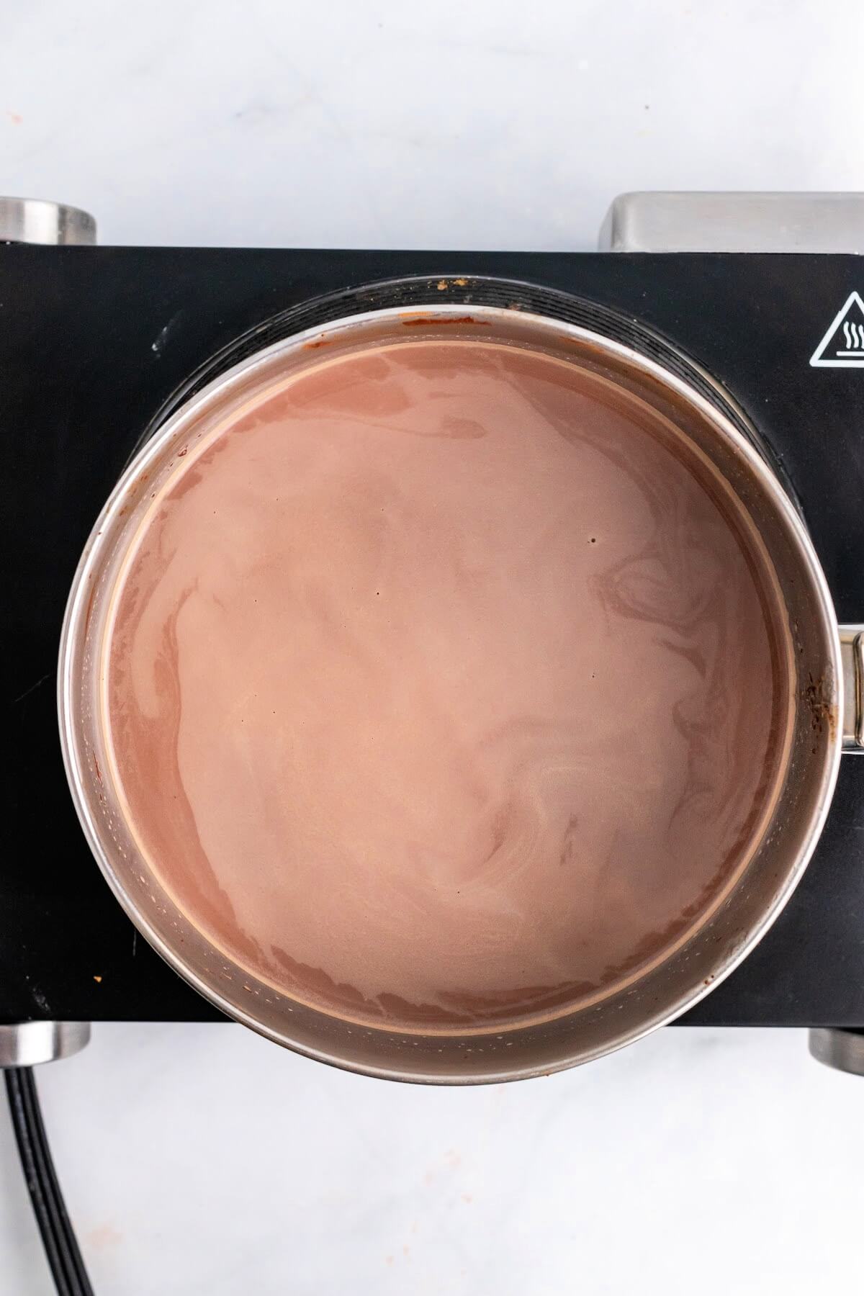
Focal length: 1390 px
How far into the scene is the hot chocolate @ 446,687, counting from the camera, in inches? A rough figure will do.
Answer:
14
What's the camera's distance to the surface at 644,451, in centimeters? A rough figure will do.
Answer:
35
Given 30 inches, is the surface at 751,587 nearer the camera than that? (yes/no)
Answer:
yes
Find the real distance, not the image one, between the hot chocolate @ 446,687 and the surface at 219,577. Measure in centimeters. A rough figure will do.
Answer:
6
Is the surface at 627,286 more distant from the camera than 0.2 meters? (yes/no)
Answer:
yes
